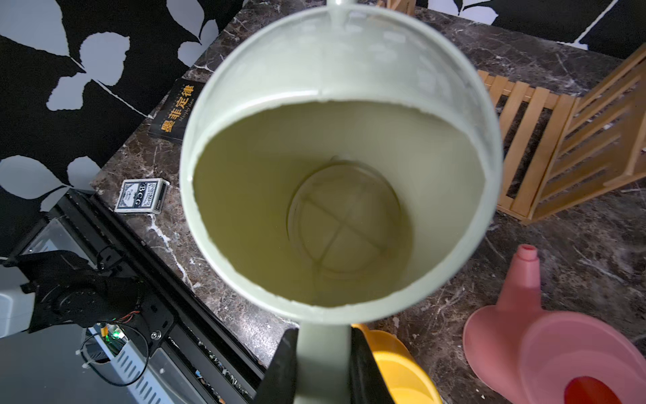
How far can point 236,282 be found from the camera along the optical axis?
0.078 metres

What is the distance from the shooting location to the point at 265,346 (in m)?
0.342

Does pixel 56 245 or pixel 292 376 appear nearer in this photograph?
pixel 292 376

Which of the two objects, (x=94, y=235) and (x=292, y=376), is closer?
(x=292, y=376)

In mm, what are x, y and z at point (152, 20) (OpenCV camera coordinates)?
(-368, -383, 498)

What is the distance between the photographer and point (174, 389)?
1.126 ft

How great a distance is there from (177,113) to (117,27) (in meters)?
0.178

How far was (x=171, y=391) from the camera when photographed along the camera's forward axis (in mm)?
343

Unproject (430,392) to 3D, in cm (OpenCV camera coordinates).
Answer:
(9.5, 14.8, 19.4)

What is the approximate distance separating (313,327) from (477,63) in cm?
54.3

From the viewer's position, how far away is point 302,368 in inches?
3.08

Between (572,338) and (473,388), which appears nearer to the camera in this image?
(572,338)

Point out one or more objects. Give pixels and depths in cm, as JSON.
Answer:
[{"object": "pink plastic watering can", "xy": [545, 343], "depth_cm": 19.2}]

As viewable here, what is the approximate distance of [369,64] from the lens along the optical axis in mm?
63

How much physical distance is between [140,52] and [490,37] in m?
0.733

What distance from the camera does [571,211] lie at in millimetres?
326

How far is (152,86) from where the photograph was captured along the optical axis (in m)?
0.546

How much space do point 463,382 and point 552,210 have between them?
0.756 ft
